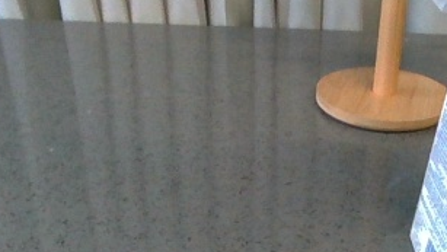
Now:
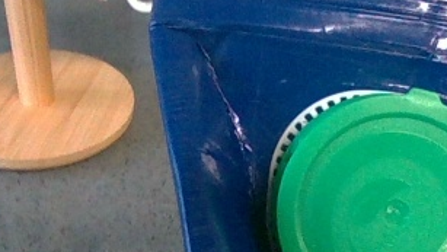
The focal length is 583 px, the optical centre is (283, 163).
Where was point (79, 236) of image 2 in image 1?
hidden
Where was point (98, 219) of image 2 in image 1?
out of view
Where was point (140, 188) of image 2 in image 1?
out of view
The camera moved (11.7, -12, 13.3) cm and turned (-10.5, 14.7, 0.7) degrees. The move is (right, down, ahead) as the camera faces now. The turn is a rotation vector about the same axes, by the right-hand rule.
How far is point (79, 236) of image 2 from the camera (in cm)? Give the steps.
In image 1: hidden, so can't triangulate
Estimated depth ≈ 31.5 cm
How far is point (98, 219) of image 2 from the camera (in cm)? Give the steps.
In image 1: out of view, so can't triangulate
Estimated depth ≈ 32.7 cm
